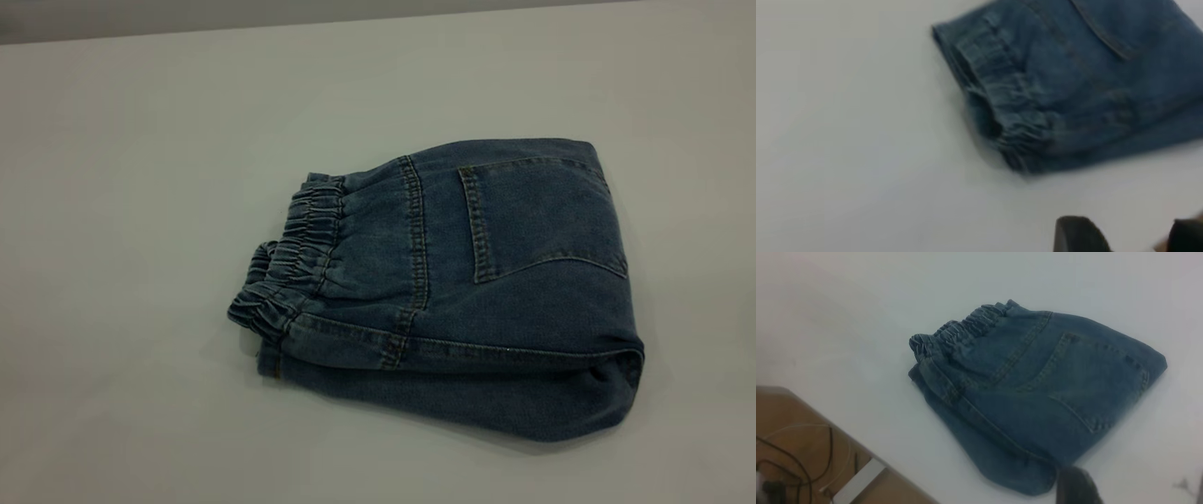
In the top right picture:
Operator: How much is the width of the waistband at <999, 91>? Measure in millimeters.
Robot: 58
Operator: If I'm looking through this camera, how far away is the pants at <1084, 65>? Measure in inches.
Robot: 20.1
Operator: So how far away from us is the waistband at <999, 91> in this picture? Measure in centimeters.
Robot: 48.7
